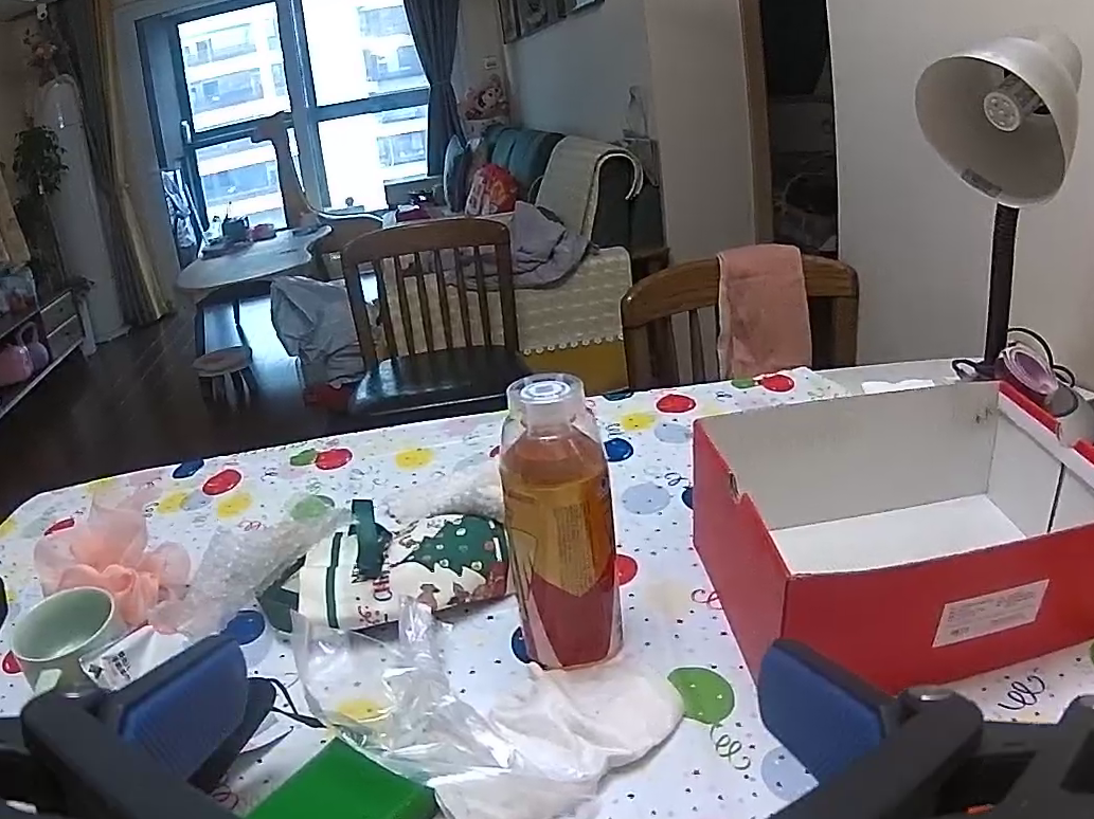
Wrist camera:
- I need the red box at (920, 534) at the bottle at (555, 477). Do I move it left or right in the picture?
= left
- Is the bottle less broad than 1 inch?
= No.
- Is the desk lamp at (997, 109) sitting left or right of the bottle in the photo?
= right
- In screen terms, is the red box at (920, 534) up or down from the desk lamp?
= down
